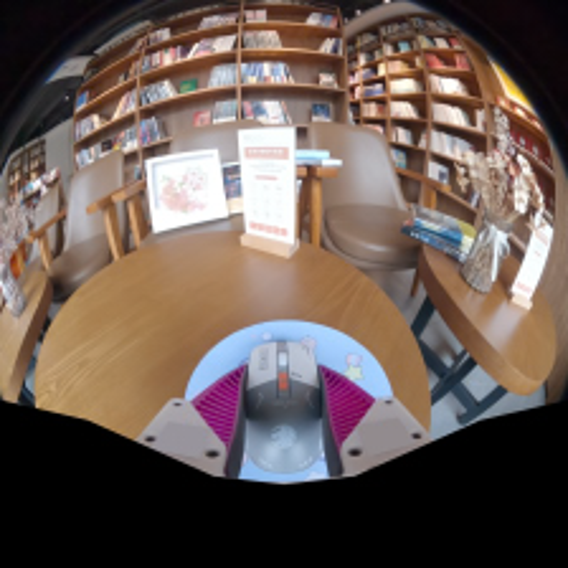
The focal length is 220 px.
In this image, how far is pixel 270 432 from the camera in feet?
0.369

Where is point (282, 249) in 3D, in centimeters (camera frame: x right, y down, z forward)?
(-0.2, -5.7, 37.9)

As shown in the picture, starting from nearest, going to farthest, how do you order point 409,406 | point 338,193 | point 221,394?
point 221,394, point 409,406, point 338,193

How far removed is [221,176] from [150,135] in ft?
4.112

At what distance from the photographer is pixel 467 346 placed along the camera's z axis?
0.839 feet

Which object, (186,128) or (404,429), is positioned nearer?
(404,429)

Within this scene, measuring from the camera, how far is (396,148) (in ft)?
7.435

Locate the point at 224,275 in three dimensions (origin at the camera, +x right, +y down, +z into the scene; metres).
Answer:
(-0.093, -0.012, 0.340)

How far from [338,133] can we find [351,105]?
3.435 metres

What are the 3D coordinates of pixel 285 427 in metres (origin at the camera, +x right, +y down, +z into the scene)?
(0.001, 0.086, 0.113)

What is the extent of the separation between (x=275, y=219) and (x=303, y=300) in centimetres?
15.1

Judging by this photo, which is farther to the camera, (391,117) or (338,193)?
(391,117)

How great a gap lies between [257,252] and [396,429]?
357 millimetres

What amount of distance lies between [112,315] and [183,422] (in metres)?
0.282

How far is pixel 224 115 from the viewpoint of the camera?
1.279m

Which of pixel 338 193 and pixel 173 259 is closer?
pixel 173 259

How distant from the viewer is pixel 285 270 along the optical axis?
0.350 meters

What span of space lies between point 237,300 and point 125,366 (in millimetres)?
175

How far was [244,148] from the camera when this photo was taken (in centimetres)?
30.8

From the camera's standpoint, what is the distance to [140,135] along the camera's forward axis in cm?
119.9

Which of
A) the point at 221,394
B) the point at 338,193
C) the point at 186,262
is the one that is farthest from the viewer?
the point at 338,193

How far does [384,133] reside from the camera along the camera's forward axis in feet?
7.628

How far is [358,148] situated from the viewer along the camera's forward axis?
0.884 meters
